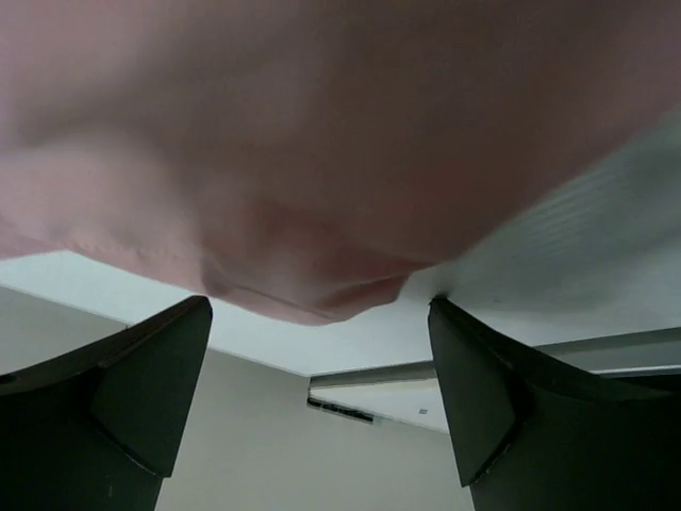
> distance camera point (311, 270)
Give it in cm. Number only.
12.2
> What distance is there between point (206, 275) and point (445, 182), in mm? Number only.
90
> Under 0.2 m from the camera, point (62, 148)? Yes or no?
yes
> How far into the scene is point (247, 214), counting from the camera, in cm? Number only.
11.0
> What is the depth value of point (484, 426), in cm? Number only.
9.5
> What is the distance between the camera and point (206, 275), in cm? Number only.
14.3
